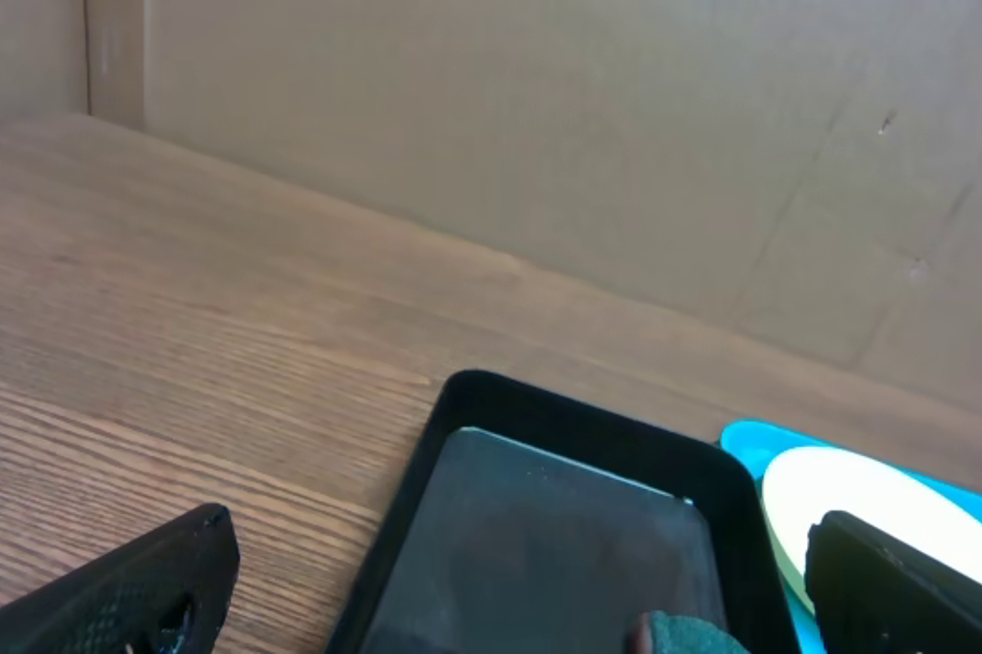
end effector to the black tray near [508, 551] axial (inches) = 5.9
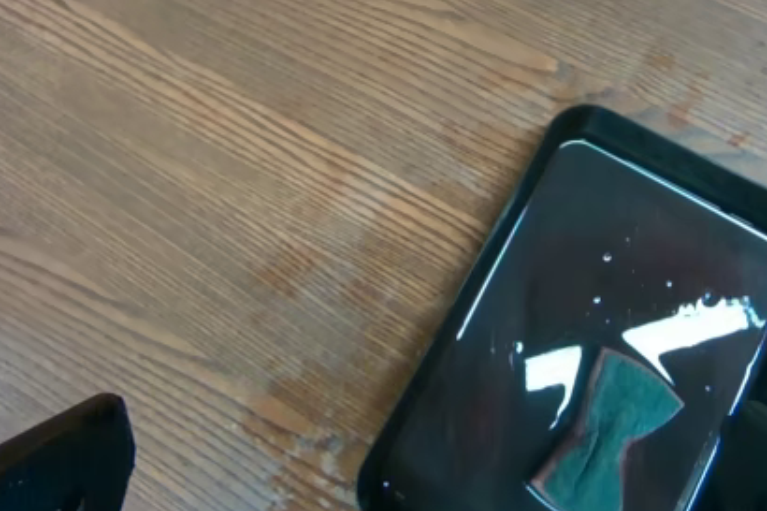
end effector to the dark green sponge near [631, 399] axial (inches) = 8.1
